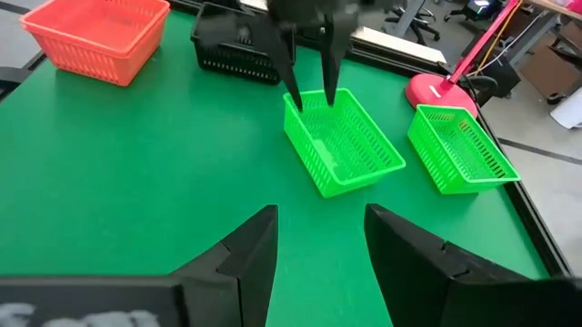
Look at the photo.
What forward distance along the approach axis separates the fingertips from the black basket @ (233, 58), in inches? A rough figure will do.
14 in ahead.
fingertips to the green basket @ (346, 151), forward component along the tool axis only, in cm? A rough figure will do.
31 cm forward.
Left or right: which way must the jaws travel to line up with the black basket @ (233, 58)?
Going by the photo, left.
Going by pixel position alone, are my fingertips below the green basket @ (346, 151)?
Yes.
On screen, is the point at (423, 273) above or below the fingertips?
In the picture, the point at (423, 273) is below the fingertips.
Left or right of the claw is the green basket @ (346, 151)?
From what I can see, right.
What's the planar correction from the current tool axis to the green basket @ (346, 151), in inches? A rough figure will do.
The gripper should go 3 in right and 3 in down.
